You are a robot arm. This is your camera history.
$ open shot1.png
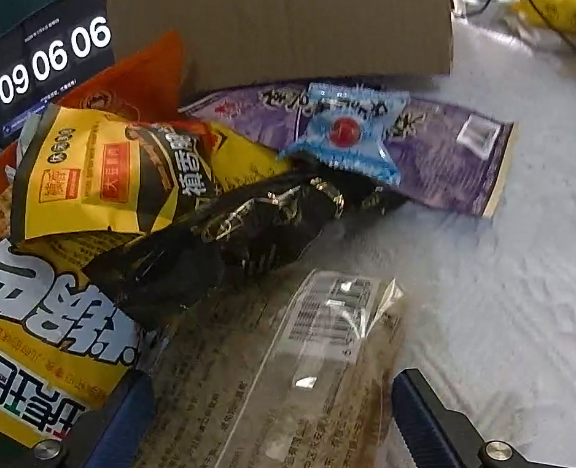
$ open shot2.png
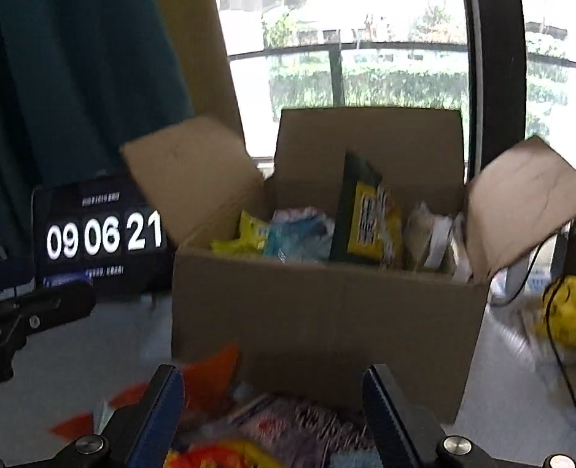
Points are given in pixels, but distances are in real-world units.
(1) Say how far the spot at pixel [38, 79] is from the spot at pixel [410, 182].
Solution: Looks like 56.3 cm.
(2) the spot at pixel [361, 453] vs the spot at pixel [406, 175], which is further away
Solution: The spot at pixel [406, 175] is deeper.
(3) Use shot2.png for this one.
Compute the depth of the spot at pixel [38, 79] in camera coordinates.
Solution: Around 45.4 cm.
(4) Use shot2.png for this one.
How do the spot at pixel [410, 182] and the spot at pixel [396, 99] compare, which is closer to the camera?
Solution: The nearer one is the spot at pixel [410, 182].
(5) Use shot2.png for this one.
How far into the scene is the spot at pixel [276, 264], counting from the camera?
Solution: About 29.9 cm from the camera.
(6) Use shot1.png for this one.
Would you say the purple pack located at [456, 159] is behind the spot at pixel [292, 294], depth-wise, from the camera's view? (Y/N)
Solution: Y
